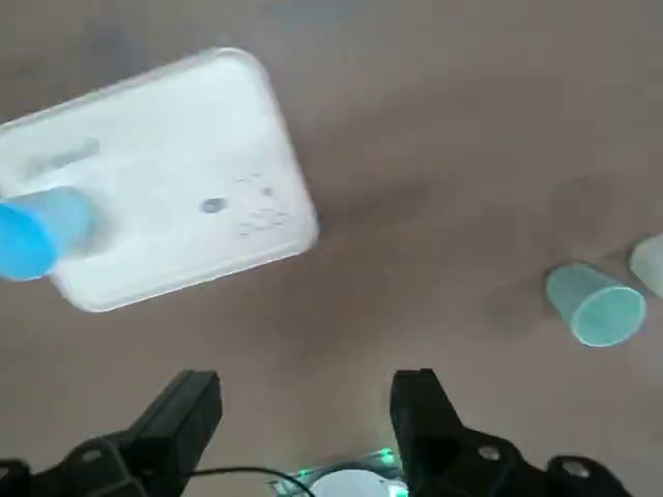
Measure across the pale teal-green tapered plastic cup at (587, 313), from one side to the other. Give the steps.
True span ≈ 7.4 cm
Edge pixels: (576, 337), (607, 276)
Apparent span = sqrt((607 - 576)^2 + (337 - 276)^2) = 68 px
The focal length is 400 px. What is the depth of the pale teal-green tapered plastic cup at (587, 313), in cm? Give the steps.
Depth = focal length * true span / apparent span = 400 * 7.4 / 68 = 43.5 cm
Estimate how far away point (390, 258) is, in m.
0.48
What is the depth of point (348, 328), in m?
0.52
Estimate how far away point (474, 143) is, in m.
0.42
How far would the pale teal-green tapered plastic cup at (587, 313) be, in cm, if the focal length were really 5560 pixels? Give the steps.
Depth = focal length * true span / apparent span = 5560 * 7.4 / 68 = 605.1 cm
